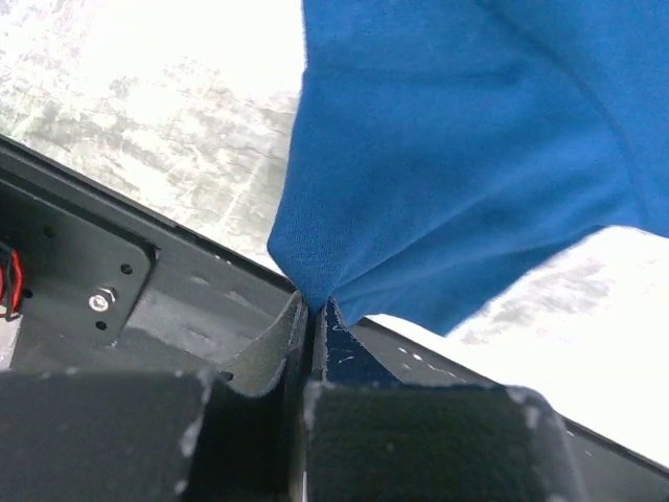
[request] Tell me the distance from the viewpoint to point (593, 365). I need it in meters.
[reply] 0.258 m
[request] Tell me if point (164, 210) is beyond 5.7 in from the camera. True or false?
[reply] true
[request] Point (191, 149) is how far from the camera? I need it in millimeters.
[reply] 197 mm
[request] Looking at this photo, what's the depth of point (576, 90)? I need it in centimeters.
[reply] 18.3 cm
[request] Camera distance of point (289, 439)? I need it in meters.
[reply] 0.061 m
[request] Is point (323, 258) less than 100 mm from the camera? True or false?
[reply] false
